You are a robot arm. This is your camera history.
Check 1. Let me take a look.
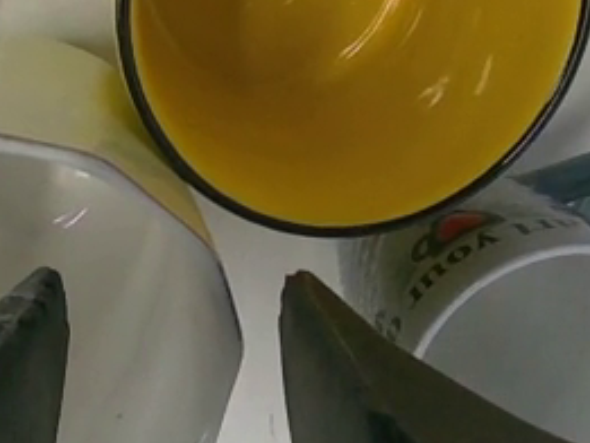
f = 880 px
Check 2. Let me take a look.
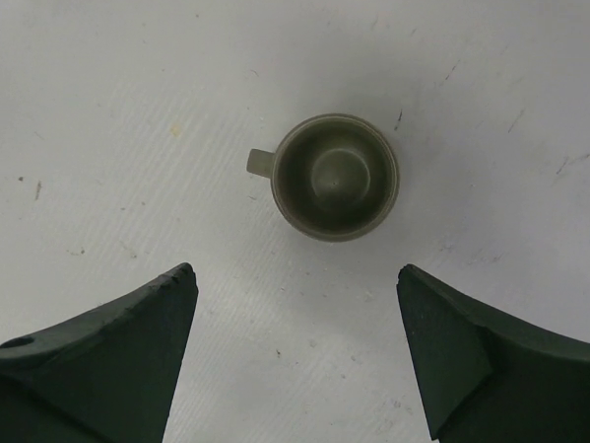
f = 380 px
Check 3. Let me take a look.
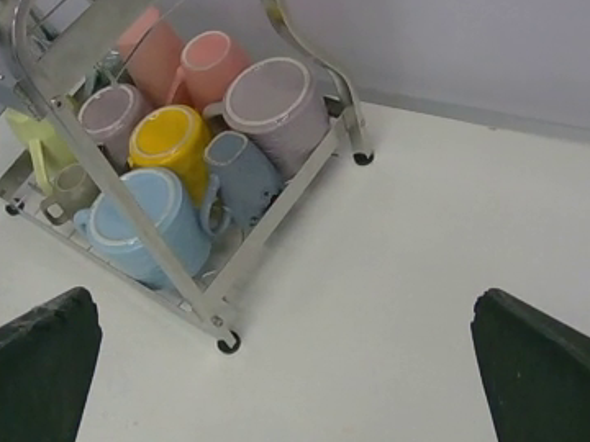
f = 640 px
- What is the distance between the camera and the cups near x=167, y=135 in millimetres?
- It's about 650 millimeters away.
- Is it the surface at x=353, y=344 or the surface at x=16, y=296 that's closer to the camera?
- Looks like the surface at x=353, y=344.
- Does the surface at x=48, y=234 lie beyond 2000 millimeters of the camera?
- Nope.
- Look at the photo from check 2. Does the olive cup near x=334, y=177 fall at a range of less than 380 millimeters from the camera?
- Yep.
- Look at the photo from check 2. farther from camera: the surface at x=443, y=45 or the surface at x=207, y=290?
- That's the surface at x=207, y=290.
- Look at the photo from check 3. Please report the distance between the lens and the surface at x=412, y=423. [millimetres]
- That's 559 millimeters.
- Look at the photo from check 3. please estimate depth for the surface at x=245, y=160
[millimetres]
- About 605 millimeters.
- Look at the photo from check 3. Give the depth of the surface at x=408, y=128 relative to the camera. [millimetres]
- The camera is 747 millimeters from the surface at x=408, y=128.
